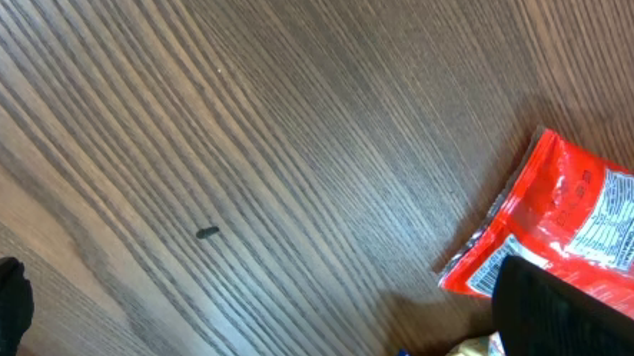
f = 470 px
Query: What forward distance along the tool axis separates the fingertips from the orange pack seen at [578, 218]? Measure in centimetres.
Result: 12.1 centimeters
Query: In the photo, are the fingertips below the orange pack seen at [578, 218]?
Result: Yes
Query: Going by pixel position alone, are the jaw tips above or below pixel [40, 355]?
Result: Above
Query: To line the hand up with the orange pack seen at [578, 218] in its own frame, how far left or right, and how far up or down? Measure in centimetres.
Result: Right: 16.4 centimeters, down: 7.9 centimeters
